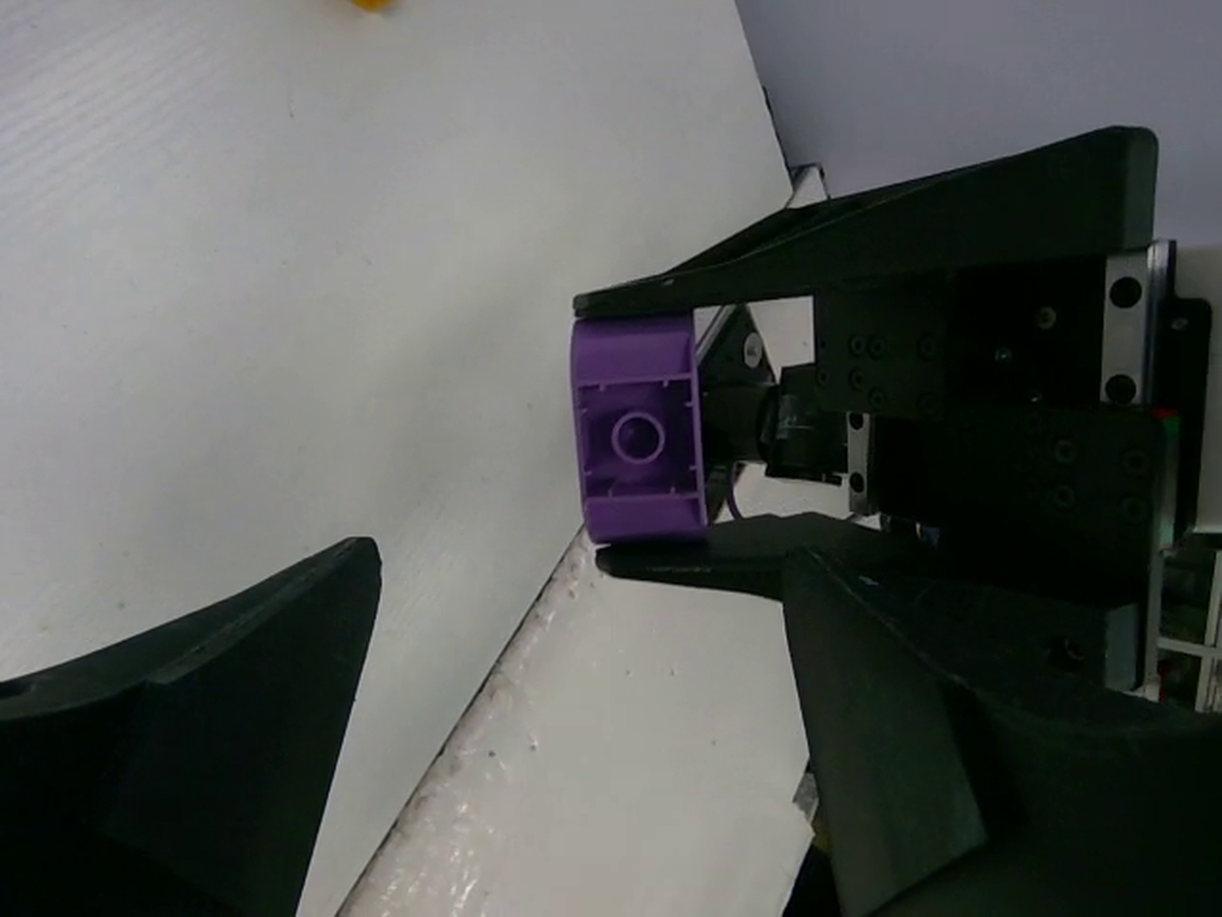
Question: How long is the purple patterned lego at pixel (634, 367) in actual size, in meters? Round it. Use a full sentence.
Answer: The physical length of the purple patterned lego at pixel (634, 367) comes to roughly 0.05 meters.

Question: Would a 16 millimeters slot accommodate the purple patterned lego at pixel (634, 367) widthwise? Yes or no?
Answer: No.

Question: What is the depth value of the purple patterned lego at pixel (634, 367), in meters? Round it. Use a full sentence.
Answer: Looking through the camera, the purple patterned lego at pixel (634, 367) is about 0.18 meters away.

